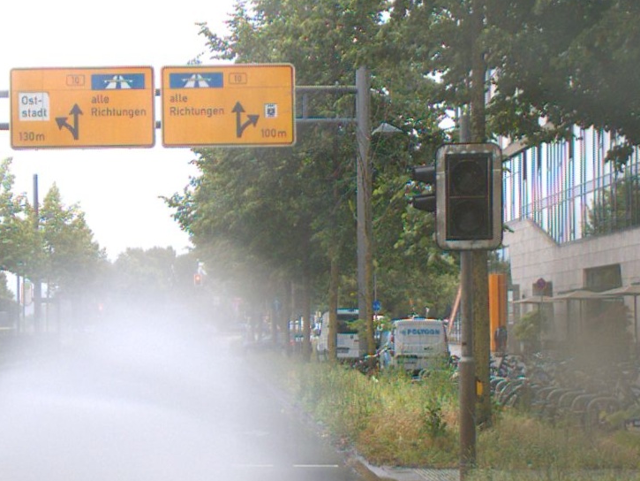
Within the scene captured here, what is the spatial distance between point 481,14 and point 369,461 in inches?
211

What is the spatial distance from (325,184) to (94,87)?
8043 millimetres

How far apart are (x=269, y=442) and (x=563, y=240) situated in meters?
15.9

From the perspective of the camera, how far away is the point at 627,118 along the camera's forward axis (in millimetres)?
17676

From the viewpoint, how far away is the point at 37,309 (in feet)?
233

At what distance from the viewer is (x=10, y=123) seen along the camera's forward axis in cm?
3167

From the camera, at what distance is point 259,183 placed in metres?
38.9

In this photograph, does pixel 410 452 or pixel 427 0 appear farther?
pixel 427 0

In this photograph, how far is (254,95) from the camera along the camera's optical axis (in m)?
32.1

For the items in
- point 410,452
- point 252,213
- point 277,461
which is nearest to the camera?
point 410,452

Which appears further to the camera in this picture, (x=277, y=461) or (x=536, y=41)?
(x=277, y=461)

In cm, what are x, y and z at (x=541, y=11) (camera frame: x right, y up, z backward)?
(261, 257, -1727)

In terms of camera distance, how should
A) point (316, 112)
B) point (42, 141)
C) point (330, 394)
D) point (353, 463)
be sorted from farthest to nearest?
point (316, 112), point (42, 141), point (330, 394), point (353, 463)

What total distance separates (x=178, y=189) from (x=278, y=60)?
883 centimetres

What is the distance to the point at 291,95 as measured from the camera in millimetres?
32188

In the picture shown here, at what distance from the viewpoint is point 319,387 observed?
25654 mm

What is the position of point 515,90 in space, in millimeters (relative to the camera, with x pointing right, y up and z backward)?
(2466, 1796, -18382)

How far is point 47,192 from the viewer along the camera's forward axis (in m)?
76.5

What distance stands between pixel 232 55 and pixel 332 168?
12.7 feet

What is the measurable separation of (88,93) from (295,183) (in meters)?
8.19

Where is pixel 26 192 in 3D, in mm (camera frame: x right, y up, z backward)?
(-11867, 1850, -57140)

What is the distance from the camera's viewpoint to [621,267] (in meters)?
56.4

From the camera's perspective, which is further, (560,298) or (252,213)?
(560,298)
